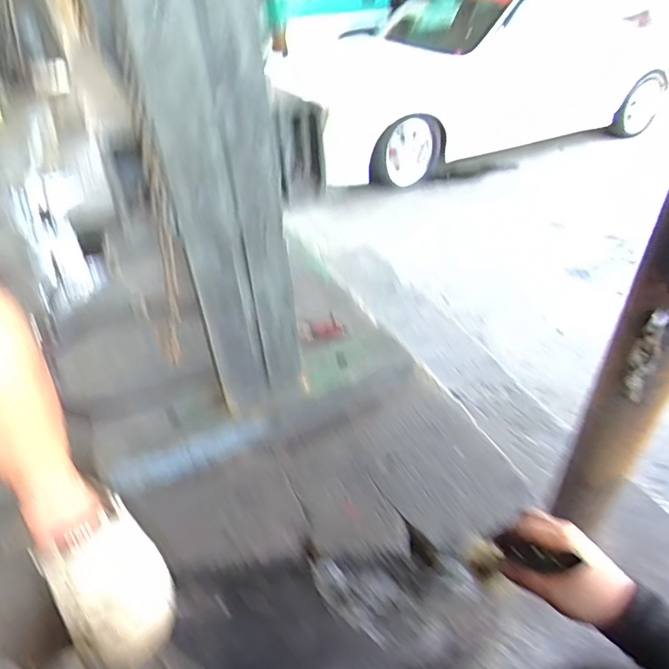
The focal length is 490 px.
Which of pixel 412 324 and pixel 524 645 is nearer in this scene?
pixel 524 645

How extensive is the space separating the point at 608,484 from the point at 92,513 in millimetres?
1168

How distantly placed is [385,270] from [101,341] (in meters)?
1.539

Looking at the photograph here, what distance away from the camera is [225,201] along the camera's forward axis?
63.4cm

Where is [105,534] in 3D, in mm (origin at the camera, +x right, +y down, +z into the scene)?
(-304, 265, 654)

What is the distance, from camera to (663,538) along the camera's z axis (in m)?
1.324

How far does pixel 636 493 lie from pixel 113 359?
142.7 centimetres

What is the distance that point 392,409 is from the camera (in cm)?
90.8

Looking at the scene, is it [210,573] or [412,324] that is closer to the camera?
[210,573]

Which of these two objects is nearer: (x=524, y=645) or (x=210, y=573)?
(x=210, y=573)

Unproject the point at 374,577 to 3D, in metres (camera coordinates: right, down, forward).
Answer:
(0.064, 0.391, 0.793)

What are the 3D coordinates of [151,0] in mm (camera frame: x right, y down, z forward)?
(-180, -327, 483)

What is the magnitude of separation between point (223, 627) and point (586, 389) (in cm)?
177.3

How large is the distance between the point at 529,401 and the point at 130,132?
5.025ft

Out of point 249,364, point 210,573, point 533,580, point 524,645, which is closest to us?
point 533,580

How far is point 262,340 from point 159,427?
0.784 feet

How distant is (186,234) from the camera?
0.633m

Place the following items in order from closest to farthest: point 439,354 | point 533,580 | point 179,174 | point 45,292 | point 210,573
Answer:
point 533,580
point 179,174
point 210,573
point 45,292
point 439,354

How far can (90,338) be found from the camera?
1.153 m

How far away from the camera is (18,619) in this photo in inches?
27.36

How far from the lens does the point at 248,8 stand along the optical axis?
522 millimetres

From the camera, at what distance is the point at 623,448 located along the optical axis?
1.117 m

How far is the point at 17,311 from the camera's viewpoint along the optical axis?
1.812ft
